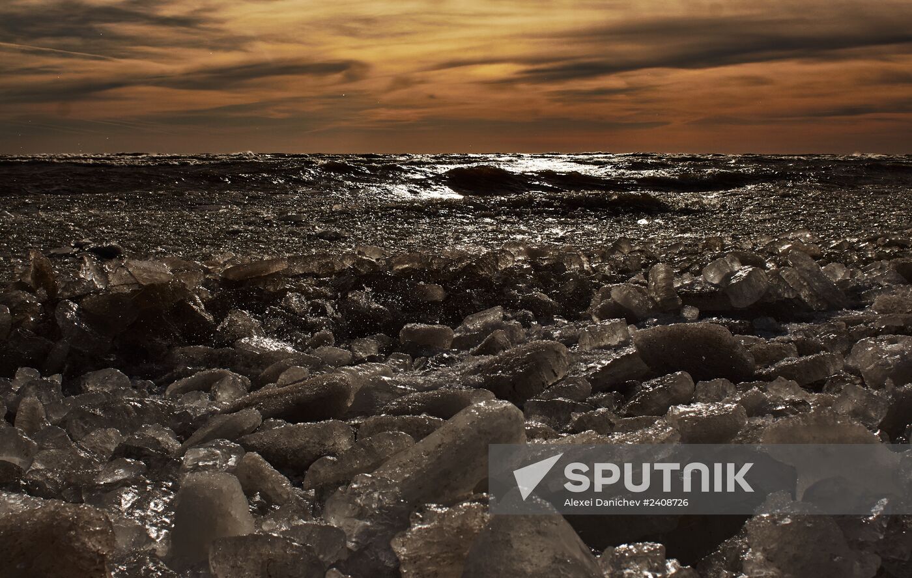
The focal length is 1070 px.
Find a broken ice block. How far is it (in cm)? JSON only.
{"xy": [694, 351], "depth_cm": 260.3}
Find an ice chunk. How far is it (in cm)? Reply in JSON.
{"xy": [419, 480], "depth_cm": 192.1}
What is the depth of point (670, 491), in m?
1.91
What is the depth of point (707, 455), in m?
1.96
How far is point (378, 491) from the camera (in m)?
1.91
